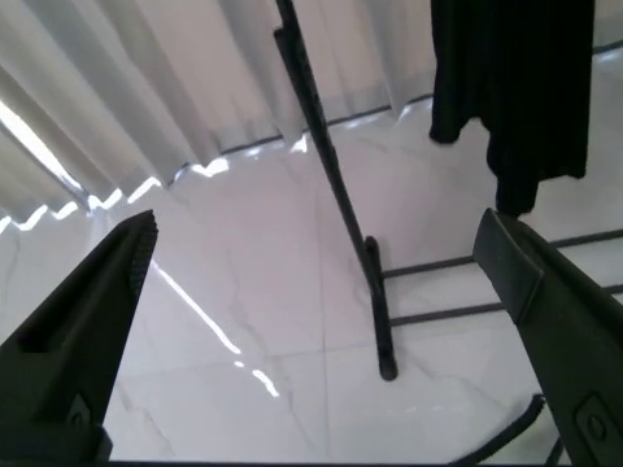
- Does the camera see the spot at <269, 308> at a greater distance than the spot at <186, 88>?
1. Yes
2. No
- 2.
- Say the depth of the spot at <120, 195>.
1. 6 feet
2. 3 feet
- 1.
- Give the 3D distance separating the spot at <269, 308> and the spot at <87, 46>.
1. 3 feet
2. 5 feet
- 1.
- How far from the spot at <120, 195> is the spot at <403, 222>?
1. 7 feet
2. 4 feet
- 2.
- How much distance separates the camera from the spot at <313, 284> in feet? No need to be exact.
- 4 feet
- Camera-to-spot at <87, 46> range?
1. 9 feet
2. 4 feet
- 2.
